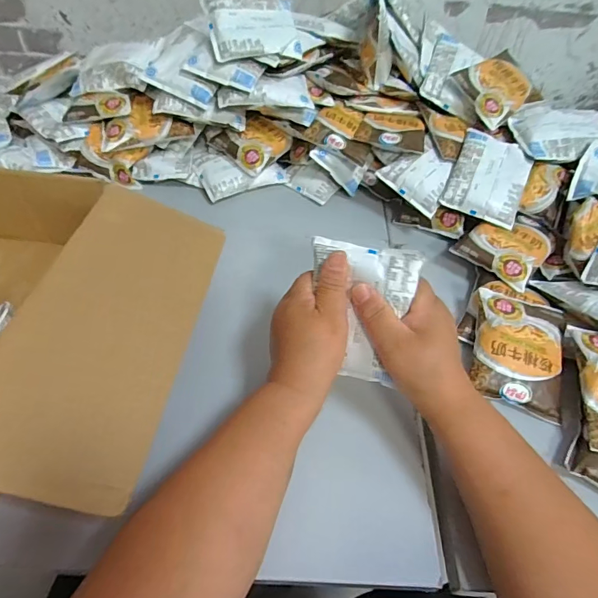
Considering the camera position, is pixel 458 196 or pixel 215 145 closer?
pixel 458 196

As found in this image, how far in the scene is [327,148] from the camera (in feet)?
1.93

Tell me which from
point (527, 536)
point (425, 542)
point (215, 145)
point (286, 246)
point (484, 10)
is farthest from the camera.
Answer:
point (484, 10)

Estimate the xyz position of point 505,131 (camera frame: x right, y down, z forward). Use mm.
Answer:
(299, -242, 611)

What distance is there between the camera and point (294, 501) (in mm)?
375

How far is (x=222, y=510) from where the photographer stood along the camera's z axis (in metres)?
0.28

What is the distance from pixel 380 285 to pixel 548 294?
264 millimetres

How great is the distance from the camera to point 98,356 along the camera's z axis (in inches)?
13.29

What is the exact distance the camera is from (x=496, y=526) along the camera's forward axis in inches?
11.94

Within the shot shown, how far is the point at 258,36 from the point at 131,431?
1.652 ft

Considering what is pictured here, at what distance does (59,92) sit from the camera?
629 millimetres

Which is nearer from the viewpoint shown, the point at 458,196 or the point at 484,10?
the point at 458,196

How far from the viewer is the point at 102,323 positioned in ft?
1.15

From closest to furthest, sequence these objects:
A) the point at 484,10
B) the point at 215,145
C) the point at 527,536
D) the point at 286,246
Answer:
the point at 527,536, the point at 286,246, the point at 215,145, the point at 484,10

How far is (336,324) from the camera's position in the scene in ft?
1.15

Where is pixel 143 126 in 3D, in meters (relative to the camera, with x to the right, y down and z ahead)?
(-0.216, -0.238, 0.584)

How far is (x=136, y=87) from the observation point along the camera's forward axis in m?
0.58

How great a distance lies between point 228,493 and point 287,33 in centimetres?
55.9

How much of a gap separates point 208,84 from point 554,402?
564mm

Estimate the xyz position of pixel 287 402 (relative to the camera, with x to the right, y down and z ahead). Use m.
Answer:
(-0.009, 0.082, 0.331)

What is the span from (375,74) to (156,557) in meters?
0.63

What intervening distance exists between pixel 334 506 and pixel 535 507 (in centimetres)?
16.0
